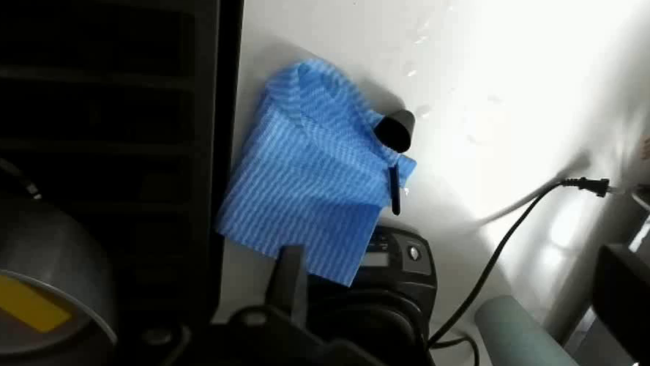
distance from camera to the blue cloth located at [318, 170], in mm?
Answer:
441 millimetres
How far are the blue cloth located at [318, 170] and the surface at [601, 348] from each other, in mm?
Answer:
399 millimetres
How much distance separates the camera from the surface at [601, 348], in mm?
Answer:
584 millimetres
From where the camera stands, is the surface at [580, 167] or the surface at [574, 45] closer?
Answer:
the surface at [574, 45]
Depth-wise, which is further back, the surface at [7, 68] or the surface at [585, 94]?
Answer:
the surface at [585, 94]
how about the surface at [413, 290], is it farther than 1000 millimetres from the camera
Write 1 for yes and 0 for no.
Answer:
0
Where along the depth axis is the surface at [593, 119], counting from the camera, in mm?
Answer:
490 millimetres
